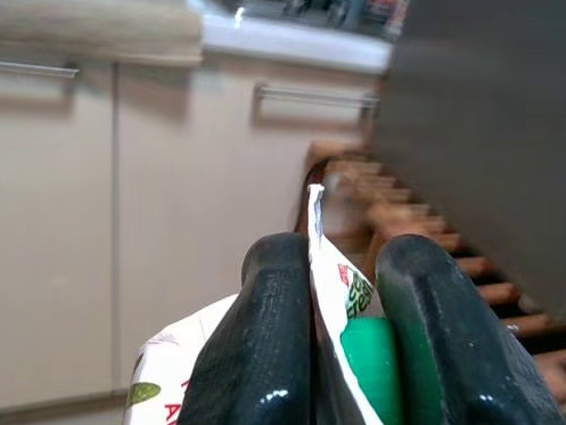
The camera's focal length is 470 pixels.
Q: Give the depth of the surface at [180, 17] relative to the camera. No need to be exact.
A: 60 centimetres
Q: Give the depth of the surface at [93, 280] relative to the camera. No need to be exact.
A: 78 centimetres
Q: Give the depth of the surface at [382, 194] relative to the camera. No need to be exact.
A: 64 centimetres
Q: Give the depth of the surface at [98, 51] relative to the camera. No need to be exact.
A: 59 centimetres
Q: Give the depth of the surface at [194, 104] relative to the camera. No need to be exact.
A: 68 centimetres
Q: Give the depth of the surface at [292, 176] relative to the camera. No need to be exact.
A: 80 centimetres
